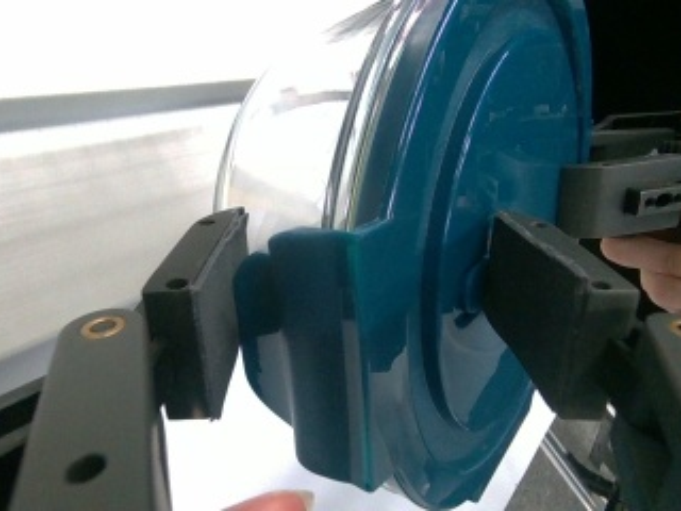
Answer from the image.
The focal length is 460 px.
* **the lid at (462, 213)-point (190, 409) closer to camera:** point (190, 409)
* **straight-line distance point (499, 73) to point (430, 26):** 2.5 centimetres
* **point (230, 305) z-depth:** 9.5 centimetres
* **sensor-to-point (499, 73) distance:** 10.5 centimetres
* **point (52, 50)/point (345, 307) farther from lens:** point (52, 50)
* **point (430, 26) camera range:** 8.8 centimetres
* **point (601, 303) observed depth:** 7.6 centimetres
